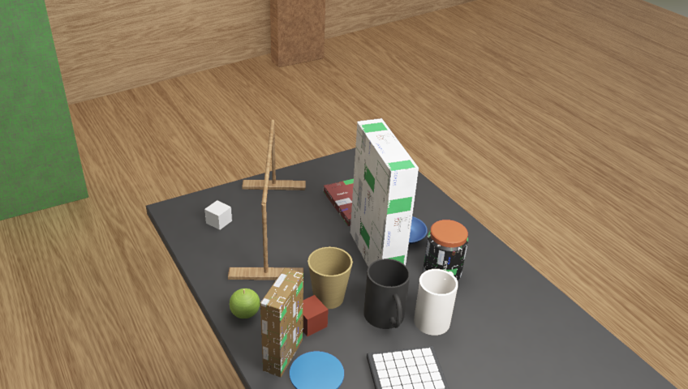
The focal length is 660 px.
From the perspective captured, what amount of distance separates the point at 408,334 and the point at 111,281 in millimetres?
1593

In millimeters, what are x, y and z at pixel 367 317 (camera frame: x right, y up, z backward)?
(46, -246, -1314)

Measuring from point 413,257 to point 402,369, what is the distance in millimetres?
339

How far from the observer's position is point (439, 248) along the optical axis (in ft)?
4.464

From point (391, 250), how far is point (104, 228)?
1.811m

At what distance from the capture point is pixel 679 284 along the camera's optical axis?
264.6 cm

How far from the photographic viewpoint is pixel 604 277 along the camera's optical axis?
2.662 meters

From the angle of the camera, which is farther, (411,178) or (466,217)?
(466,217)

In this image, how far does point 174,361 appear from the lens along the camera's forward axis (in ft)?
7.287

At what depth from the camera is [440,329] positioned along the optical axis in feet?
4.232

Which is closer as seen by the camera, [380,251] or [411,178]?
[411,178]

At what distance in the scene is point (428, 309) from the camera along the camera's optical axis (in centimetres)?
126.1

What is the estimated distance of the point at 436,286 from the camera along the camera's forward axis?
1315 millimetres

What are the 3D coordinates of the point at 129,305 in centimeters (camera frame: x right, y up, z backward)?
(-79.3, -40.9, -242.1)

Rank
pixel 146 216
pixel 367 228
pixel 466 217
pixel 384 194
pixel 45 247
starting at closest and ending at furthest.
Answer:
pixel 384 194 → pixel 367 228 → pixel 466 217 → pixel 45 247 → pixel 146 216

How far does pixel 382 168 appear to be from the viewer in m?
1.266

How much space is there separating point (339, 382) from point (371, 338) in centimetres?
12.8
